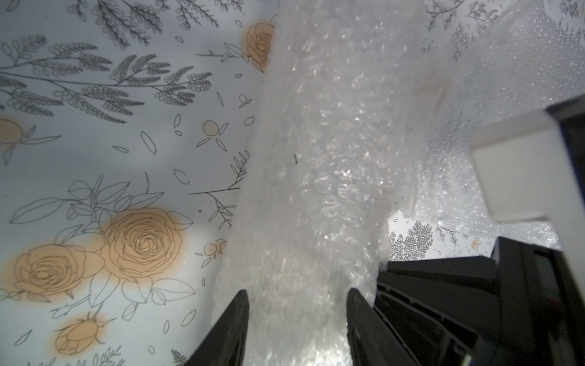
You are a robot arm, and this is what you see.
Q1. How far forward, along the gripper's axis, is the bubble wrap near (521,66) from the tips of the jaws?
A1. 10.6 in.

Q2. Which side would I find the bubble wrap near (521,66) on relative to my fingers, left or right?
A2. Right.

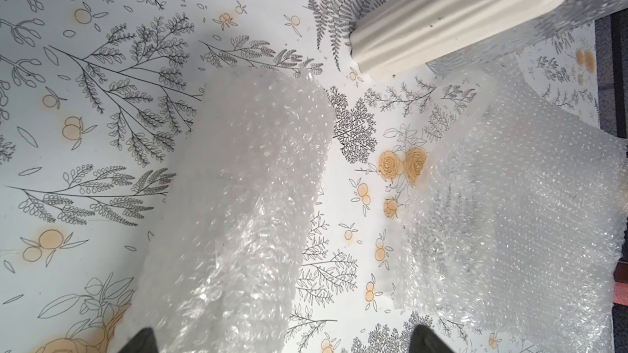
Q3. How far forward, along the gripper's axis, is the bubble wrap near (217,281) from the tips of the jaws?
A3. 2.0 in.

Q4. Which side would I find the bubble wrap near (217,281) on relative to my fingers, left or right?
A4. Left.

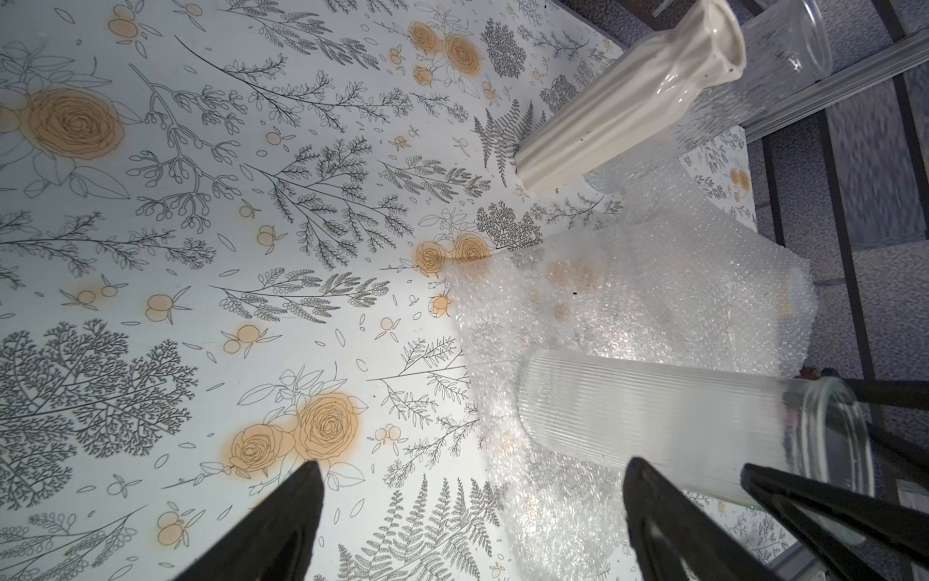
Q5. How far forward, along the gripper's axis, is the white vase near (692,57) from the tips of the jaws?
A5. 7.1 in.

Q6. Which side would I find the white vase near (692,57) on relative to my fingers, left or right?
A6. Right.

